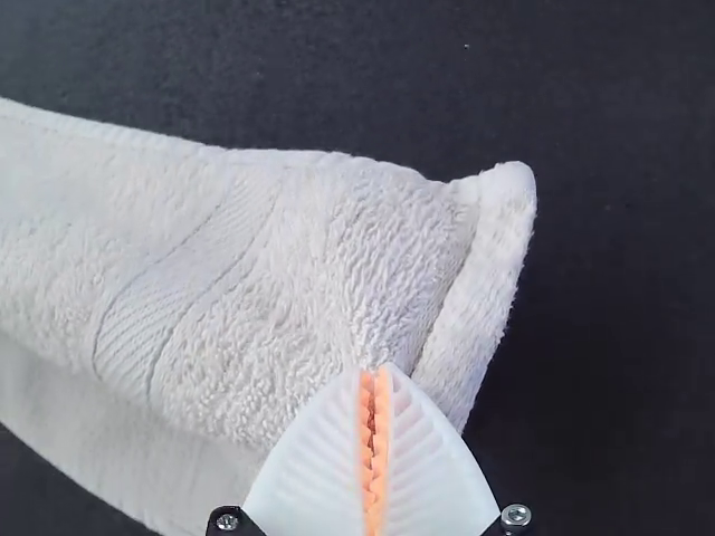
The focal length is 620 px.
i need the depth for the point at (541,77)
204 mm
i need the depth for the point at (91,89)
272 mm
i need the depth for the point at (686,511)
168 mm
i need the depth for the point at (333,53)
230 mm
